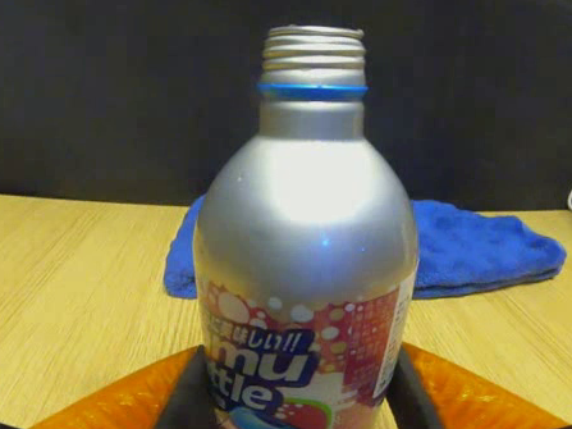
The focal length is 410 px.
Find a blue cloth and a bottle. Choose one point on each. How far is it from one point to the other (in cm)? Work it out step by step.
Blue cloth: pixel (486, 254), depth ≈ 30.9 cm
Bottle: pixel (305, 228), depth ≈ 9.0 cm
Offset across the image ≈ 17.2 cm
Depth offset = 30.9 - 9.0 = 21.9 cm
Total distance = √(offset across the image² + depth offset²) = √(17.2² + 21.9²) = 27.8 cm
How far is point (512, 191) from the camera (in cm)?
46.0
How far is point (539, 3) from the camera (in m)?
0.353
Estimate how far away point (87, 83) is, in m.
0.358
